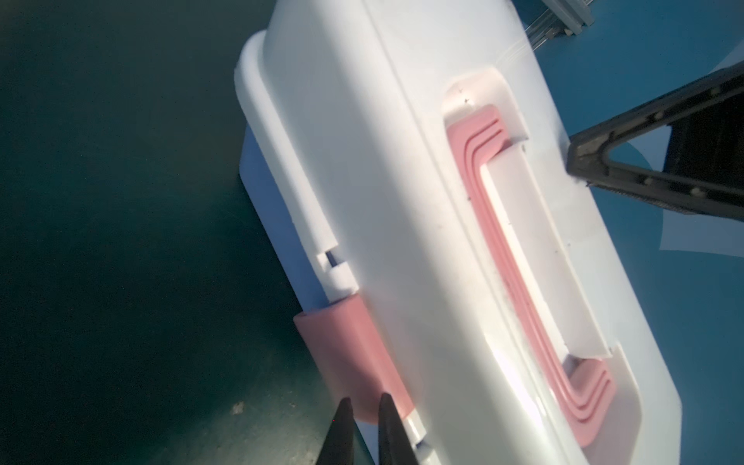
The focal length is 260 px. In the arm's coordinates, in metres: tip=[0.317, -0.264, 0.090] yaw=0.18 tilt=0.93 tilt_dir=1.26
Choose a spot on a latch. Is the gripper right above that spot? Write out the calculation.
Latch: pixel (342, 350)
Going straight down, the gripper lands at: (356, 399)
Gap right in the picture ≈ -0.007 m
Gap up in the picture ≈ 0.017 m
Picture right, in the arm's axes = (cos(yaw), sin(yaw)) = (cos(0.18), sin(0.18)) = (0.984, 0.179)
Picture up, in the arm's axes = (-sin(yaw), cos(yaw)) = (-0.179, 0.984)
Move = gap right · picture right + gap up · picture up = -0.007 · (0.984, 0.179) + 0.017 · (-0.179, 0.984) = (-0.010, 0.015) m
Target = tip + move = (0.317, -0.264) + (-0.010, 0.015) = (0.307, -0.249) m
Distance to move = √((-0.010)² + 0.015²) = 0.018 m
Lined up (within 0.02 m)? 0.018 < 0.02, so yes
